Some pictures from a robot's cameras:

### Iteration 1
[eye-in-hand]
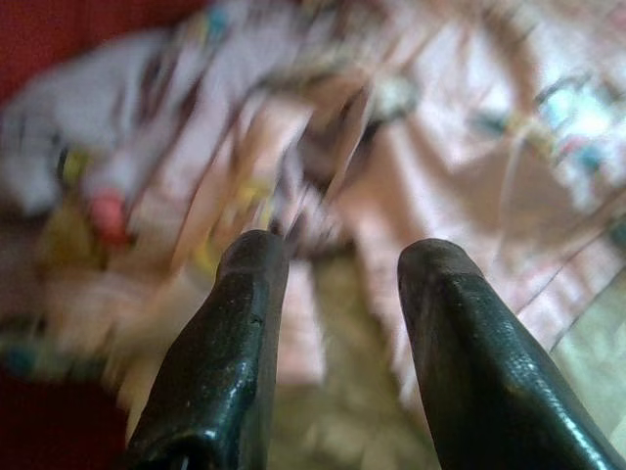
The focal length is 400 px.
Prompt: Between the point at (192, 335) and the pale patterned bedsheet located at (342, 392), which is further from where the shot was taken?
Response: the pale patterned bedsheet located at (342, 392)


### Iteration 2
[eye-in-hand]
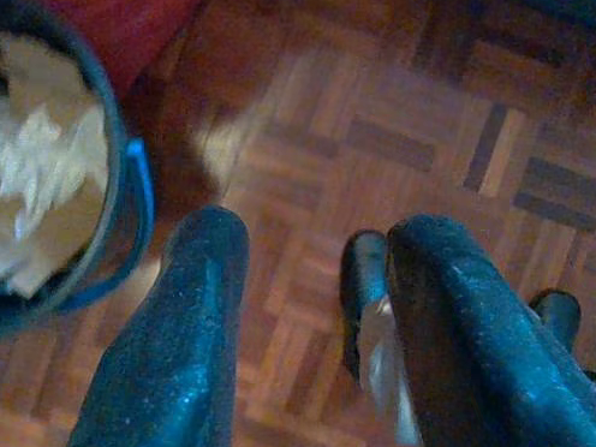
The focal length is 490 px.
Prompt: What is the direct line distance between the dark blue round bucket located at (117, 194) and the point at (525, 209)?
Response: around 54.4 cm

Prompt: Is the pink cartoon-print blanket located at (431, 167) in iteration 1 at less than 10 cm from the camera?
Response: no

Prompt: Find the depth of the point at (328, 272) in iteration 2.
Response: around 67.0 cm


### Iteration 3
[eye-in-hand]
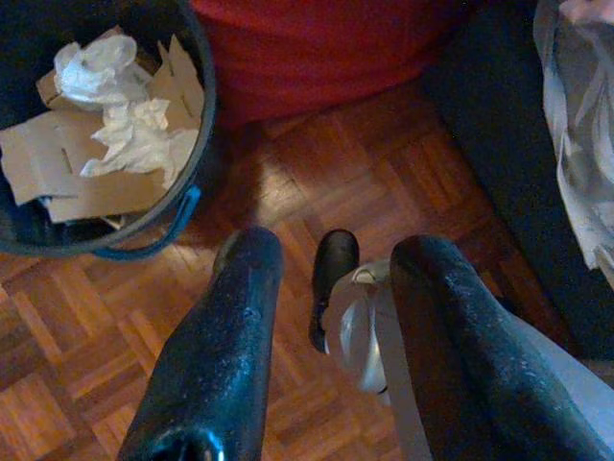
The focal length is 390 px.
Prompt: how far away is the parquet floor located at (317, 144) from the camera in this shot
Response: around 62.7 cm

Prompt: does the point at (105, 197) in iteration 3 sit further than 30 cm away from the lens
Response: yes

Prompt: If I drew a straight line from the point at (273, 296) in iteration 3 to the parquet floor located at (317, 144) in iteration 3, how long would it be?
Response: around 57.0 cm

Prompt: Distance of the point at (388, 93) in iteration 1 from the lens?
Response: around 34.4 cm

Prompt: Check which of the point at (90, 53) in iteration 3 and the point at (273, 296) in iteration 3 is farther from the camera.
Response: the point at (90, 53) in iteration 3

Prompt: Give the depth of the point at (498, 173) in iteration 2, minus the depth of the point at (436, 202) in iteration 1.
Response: 33.1 cm

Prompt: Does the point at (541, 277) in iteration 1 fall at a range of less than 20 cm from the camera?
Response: no

